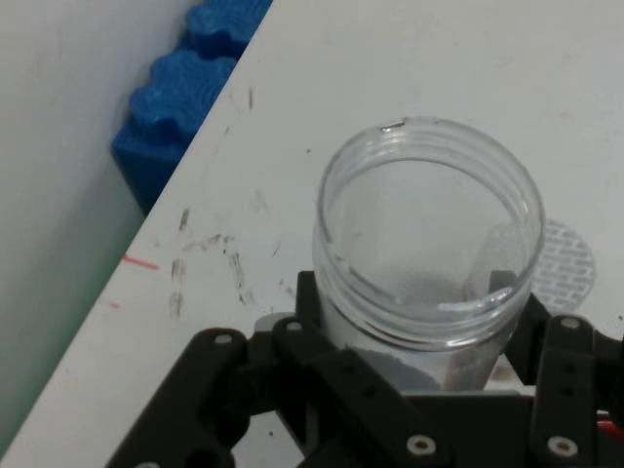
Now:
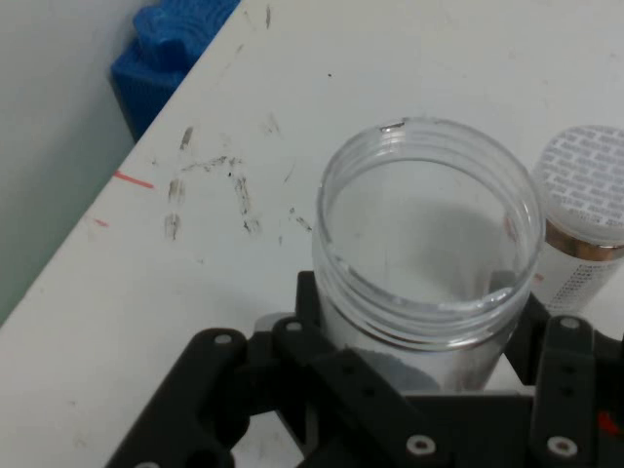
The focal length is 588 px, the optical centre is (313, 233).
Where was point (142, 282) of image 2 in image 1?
[153, 357]
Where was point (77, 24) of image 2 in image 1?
[79, 113]
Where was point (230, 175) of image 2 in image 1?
[225, 251]
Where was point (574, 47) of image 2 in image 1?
[527, 109]
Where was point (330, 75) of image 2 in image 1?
[309, 150]
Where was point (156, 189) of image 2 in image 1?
[160, 270]
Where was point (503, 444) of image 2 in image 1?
on the gripper
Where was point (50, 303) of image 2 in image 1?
[74, 383]
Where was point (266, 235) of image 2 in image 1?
[259, 306]
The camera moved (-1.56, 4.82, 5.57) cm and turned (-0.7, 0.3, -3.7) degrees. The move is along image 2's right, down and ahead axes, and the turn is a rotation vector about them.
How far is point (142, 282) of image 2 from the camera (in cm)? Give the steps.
Same point in image 1: (153, 357)
Lens distortion: small
Without the rotation = (153, 357) rotated by (0.7, -0.3, 3.7) degrees = (143, 339)
Disparity in y = 339 - 282 = 57 px
Pixels from centre = 339 - 233 = 106 px
Depth = (focal length * move down - pixels from centre * move ahead) / disparity = (588 * 4.82 - 106 * 5.57) / 57 = (2834.16 - 590.42) / 57 = 2243.74 / 57 = 39.4 cm
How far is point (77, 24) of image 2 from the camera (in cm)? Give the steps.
Same point in image 1: (79, 113)
Lens distortion: small
Without the rotation = (79, 113) rotated by (0.7, -0.3, 3.7) degrees = (83, 90)
Disparity in y = 90 - 24 = 66 px
Pixels from centre = 90 - 233 = -143 px
Depth = (focal length * move down - pixels from centre * move ahead) / disparity = (588 * 4.82 - (-143) * 5.57) / 66 = (2834.16 - (-796.51)) / 66 = 3630.67 / 66 = 55.0 cm
